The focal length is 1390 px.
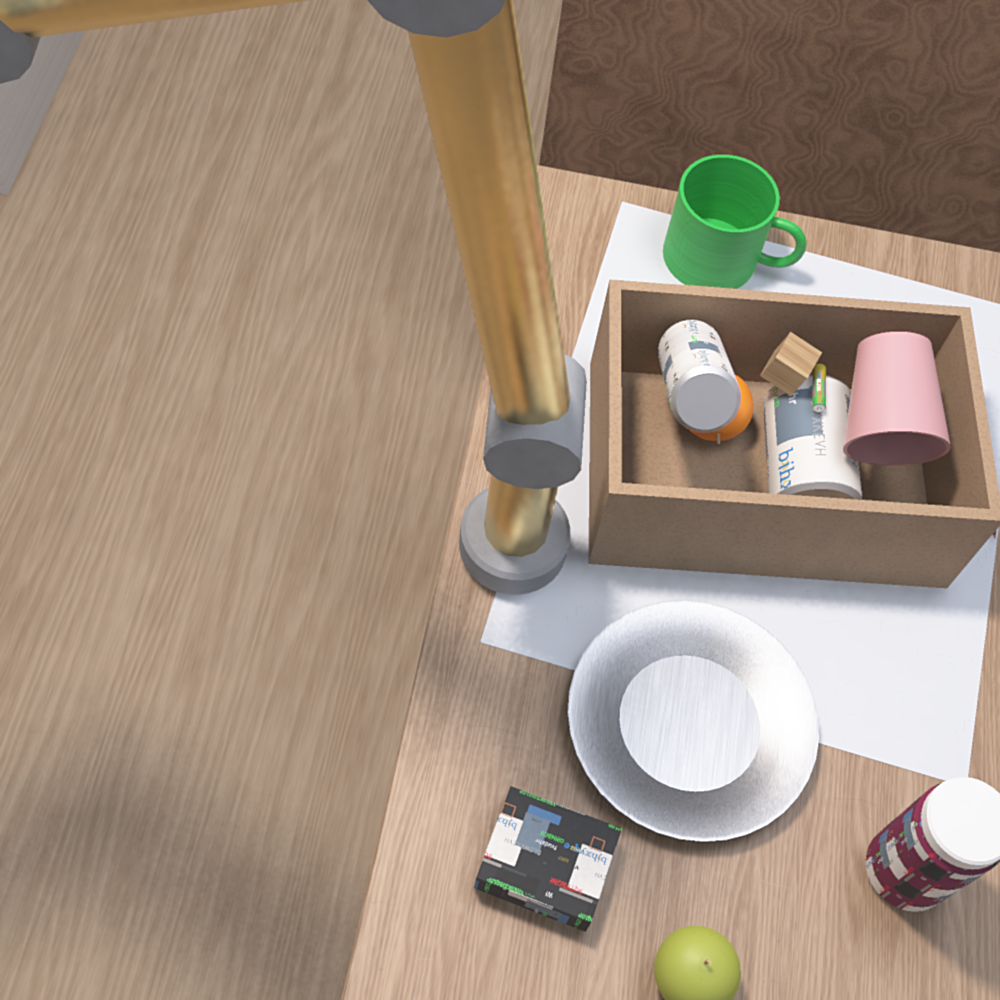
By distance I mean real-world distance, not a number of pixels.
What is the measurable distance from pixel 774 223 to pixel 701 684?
0.424 metres

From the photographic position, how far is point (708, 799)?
1.041 m

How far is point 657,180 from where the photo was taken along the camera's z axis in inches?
69.54

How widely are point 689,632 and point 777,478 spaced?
0.479 ft

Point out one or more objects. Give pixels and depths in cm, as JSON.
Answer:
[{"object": "can", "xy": [698, 377], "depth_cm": 103.1}, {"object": "battery", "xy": [819, 388], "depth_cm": 113.0}]

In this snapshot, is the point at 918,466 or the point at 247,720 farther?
the point at 247,720

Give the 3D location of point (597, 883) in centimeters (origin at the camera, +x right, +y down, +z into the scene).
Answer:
(6.9, 27.2, 98.2)

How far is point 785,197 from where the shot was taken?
5.746 ft

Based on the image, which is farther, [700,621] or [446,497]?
[446,497]

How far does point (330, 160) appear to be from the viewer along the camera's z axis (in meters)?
2.535

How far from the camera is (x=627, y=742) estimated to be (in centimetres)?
106.1

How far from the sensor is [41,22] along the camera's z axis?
776 millimetres

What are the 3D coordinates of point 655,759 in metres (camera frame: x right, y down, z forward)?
(0.119, 0.198, 1.056)

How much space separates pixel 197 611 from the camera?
82.20 inches

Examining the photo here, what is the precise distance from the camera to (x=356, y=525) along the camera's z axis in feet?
7.145

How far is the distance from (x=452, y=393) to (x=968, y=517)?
4.430 ft

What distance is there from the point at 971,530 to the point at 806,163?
0.769 m

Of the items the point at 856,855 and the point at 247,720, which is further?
the point at 247,720
